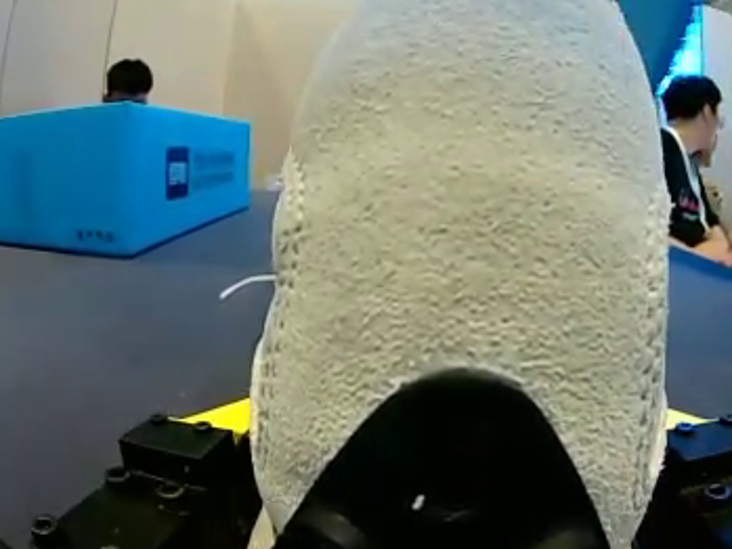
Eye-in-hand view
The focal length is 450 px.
What's the distance to the spot at (191, 91) from the camera position? Answer in inches.
=> 93.9 in
What's the camera depth reading for the spot at (575, 76)? Answer in inches.
=> 2.2 in
What's the distance from my viewpoint to the spot at (351, 204)? Answer in inches.
=> 2.4 in
Give me the range from the camera to the spot at (655, 298). Answer in inches.
=> 2.2 in
